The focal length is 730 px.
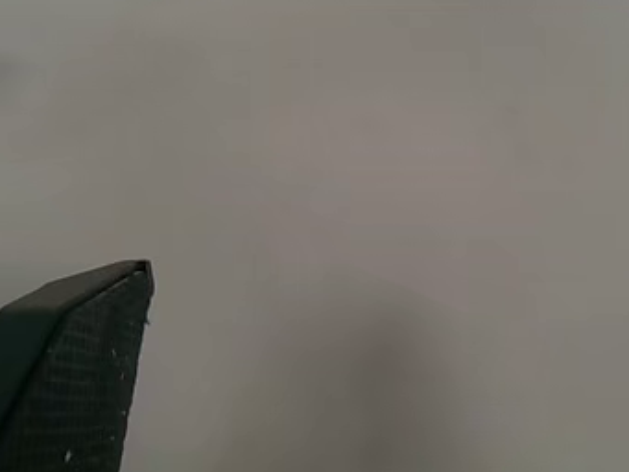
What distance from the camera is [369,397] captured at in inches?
5.27

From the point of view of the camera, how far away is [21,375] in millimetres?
66

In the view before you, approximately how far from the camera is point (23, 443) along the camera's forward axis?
6.4 centimetres

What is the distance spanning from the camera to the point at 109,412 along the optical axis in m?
0.086

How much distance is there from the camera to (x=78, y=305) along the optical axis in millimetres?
77

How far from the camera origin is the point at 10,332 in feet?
0.234

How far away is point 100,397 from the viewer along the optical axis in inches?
3.24

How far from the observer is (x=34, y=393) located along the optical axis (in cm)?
6.6
